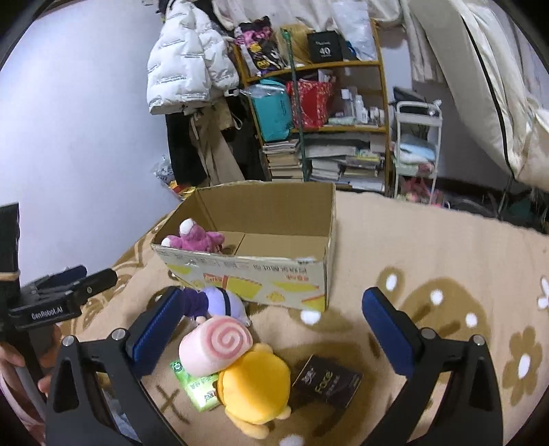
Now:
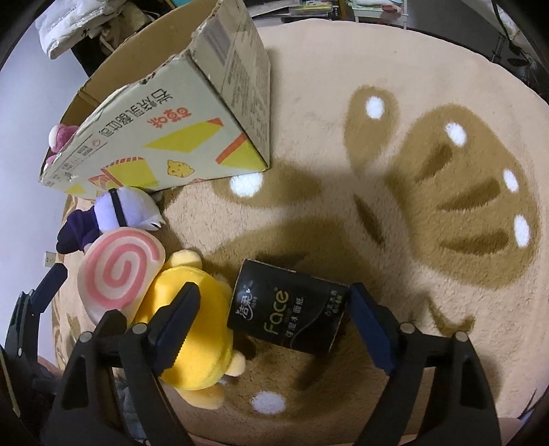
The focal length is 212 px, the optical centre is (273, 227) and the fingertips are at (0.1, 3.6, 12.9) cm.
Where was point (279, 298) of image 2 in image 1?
[327, 375]
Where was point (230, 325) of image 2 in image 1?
[295, 386]
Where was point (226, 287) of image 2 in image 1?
[288, 369]
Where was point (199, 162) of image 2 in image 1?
[292, 299]
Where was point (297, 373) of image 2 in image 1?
[317, 425]
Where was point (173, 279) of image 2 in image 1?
[257, 356]
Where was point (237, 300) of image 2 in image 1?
[304, 373]
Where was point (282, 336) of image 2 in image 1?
[323, 394]
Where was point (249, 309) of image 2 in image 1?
[309, 378]
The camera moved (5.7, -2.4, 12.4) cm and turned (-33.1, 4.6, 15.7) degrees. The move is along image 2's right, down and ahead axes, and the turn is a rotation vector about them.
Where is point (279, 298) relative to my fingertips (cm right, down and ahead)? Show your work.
Same point in image 1: (327, 375)
Lens distortion: too large to triangulate
Estimated depth ≈ 11.4 cm
Right of the camera ≈ 0.3 cm
Down from the camera ≈ 4.0 cm
Offset = (right, down, depth) − fingertips = (0.3, 4.0, 11.4) − (0.1, 3.6, 12.9) = (0.2, 0.4, -1.5) cm
Between the fingers? yes
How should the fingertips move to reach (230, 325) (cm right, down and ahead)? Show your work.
Same point in image 1: (295, 386)
Lens distortion: too large to triangulate
Estimated depth ≈ 11.8 cm
Right of the camera ≈ -2.6 cm
Down from the camera ≈ 5.9 cm
Offset = (right, down, depth) − fingertips = (-2.6, 5.9, 11.8) − (0.1, 3.6, 12.9) = (-2.7, 2.3, -1.1) cm
Between the fingers? no
